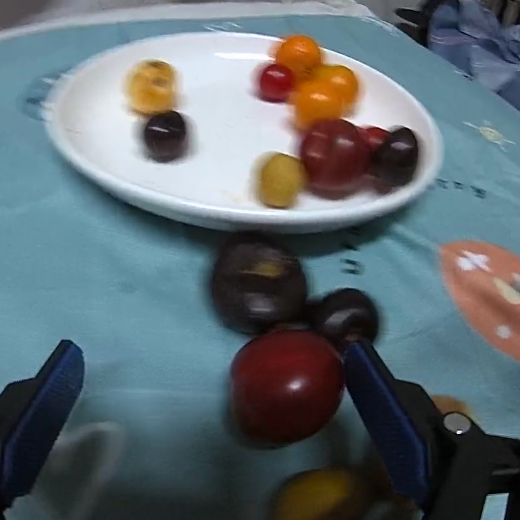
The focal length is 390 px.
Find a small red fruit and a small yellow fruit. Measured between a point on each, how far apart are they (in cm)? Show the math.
Small red fruit: at (275, 82), depth ≈ 26.7 cm
Small yellow fruit: at (282, 176), depth ≈ 18.4 cm
Difference in the image plane ≈ 8.7 cm
Depth difference = 26.7 − 18.4 = 8.3 cm
Total distance = √(difference in the image plane² + depth difference²) = √(8.7² + 8.3²) = 12.0 cm
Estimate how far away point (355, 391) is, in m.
0.10
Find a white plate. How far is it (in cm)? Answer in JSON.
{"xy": [205, 187], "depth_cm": 20.6}
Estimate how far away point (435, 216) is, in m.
0.20
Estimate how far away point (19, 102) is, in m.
0.28
